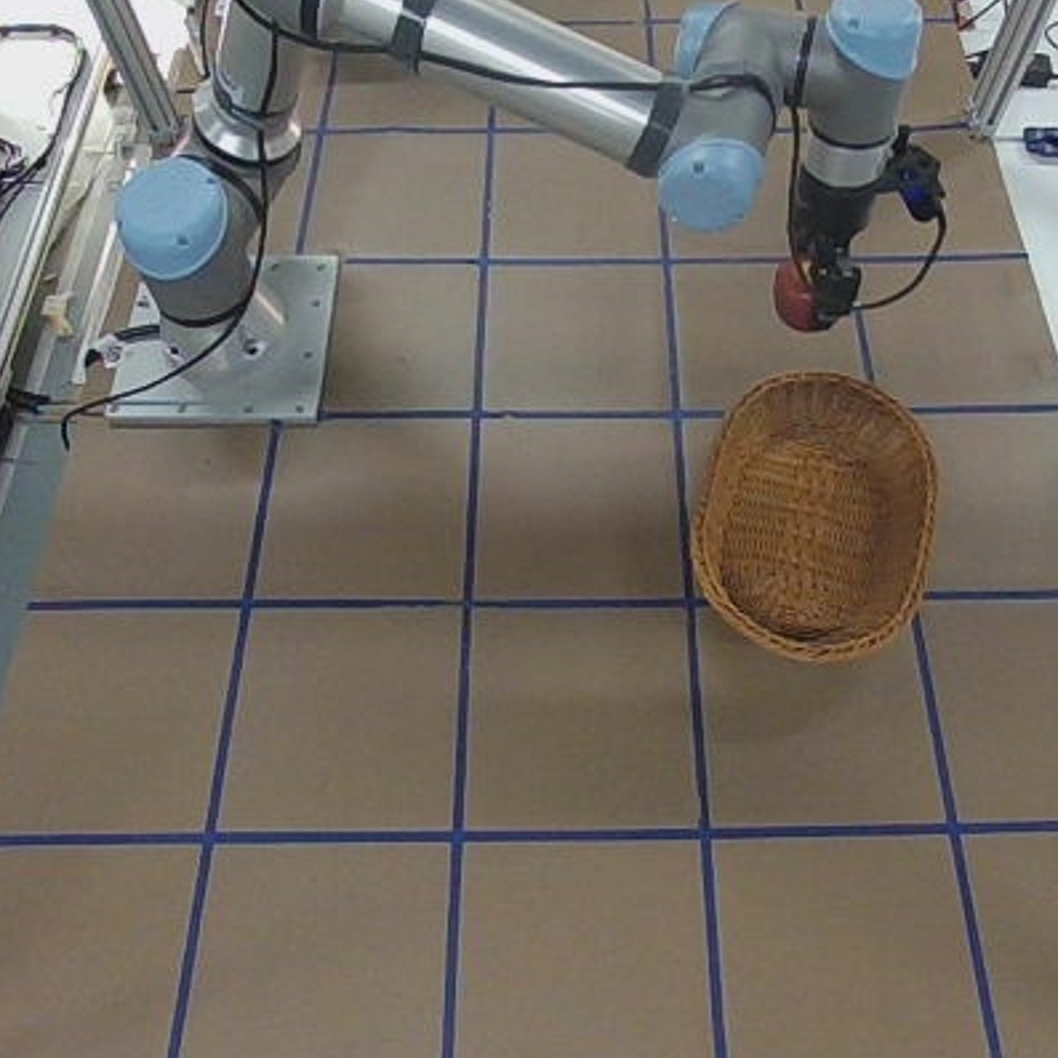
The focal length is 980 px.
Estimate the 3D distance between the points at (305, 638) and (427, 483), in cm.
22.1
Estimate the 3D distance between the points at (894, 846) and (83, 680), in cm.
83.2
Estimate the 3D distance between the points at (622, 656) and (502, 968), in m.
0.314
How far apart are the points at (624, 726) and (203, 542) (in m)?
0.510
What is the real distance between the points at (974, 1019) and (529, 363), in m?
0.817
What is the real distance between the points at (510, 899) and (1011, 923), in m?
0.462
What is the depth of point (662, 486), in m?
1.131
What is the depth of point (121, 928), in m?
0.909
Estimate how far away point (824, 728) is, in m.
0.997
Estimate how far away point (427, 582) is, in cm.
107.9
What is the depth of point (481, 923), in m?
0.910
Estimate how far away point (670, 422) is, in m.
1.179
